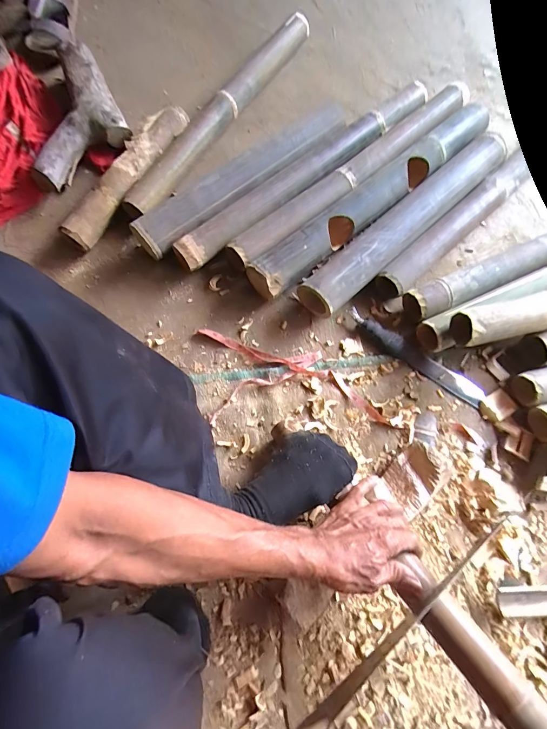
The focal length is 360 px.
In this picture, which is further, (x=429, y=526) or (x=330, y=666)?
(x=429, y=526)

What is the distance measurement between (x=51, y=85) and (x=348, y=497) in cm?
104.3

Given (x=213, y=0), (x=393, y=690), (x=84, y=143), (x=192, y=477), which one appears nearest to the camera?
(x=192, y=477)

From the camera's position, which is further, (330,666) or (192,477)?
(330,666)

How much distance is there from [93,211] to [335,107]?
511mm

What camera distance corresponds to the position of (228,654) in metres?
0.481

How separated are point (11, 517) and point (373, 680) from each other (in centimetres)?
51.4

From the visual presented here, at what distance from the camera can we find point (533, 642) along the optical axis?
485mm

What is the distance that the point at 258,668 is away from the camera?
1.554 feet

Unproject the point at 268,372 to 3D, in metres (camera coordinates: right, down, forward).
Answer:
(-0.008, 0.013, 0.601)

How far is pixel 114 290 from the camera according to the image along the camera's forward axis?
65.8 centimetres

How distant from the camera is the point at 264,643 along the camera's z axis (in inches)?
19.09

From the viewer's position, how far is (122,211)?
0.656 m

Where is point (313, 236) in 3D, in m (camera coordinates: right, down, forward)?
(0.068, -0.216, 0.601)

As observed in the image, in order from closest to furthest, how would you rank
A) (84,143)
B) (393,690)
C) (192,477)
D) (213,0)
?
(192,477)
(393,690)
(213,0)
(84,143)

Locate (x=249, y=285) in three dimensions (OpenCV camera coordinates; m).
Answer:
(-0.044, -0.143, 0.647)

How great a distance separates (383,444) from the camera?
1.886 feet

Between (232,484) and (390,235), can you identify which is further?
(390,235)

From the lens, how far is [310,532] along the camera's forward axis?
40.0cm

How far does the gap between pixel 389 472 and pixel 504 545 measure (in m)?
0.189

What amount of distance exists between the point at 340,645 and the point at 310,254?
23.00 inches

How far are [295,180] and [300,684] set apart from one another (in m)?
0.781

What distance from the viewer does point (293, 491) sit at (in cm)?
46.4
